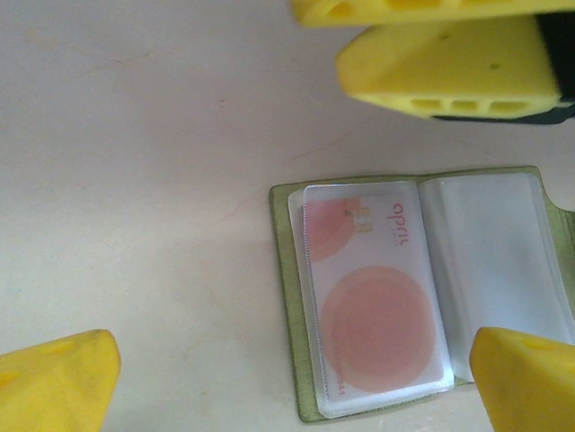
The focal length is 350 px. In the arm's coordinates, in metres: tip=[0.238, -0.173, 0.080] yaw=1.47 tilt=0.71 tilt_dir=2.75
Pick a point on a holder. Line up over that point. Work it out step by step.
Holder: at (289, 306)
Spot straight below the gripper: (259, 327)
Error right in the image ≈ 0.013 m
Error up in the image ≈ 0.009 m
Image right, in the arm's axes = (cos(yaw), sin(yaw)) = (cos(1.47), sin(1.47)) = (0.101, 0.995)
Image up, in the arm's axes = (-sin(yaw), cos(yaw)) = (-0.995, 0.101)
Move = error right * image right + error up * image up = 0.013 * (0.101, 0.995) + 0.009 * (-0.995, 0.101) = (-0.008, 0.014) m
New position = tip + move = (0.238, -0.173) + (-0.008, 0.014) = (0.230, -0.159) m
Length of the move = sqrt((-0.008)^2 + 0.014^2) = 0.016 m
Lined up to begin with (within 0.02 m)? 0.016 < 0.02, so yes
